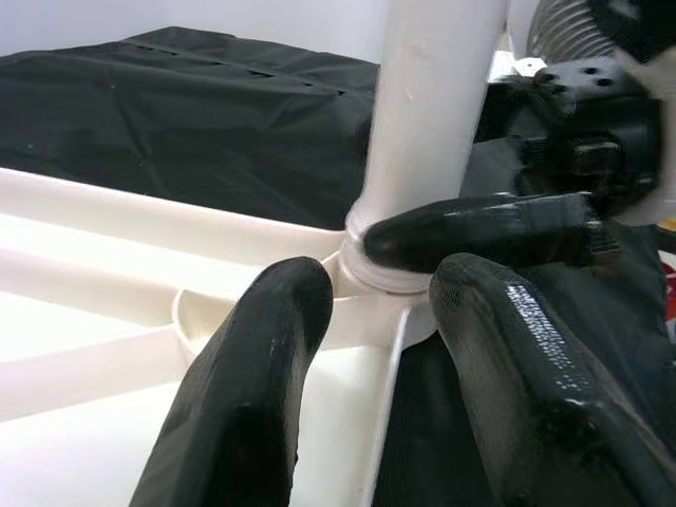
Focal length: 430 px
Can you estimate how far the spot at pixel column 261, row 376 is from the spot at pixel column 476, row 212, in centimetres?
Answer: I get 9.9 cm.
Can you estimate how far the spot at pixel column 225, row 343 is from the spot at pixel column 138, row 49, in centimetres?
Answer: I get 47.7 cm.
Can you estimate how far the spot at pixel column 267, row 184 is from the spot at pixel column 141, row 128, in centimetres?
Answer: I get 12.2 cm.
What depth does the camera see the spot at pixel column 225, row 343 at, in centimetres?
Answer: 6.5 cm from the camera.
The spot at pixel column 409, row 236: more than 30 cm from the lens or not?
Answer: no
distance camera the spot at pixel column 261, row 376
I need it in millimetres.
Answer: I'd estimate 61 mm.
